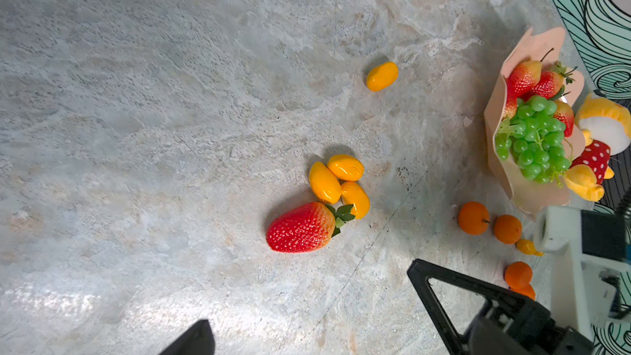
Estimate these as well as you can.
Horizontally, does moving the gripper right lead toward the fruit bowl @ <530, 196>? yep
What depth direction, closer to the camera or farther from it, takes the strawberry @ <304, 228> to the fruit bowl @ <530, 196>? farther
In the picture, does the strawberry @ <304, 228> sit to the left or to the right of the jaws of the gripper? left
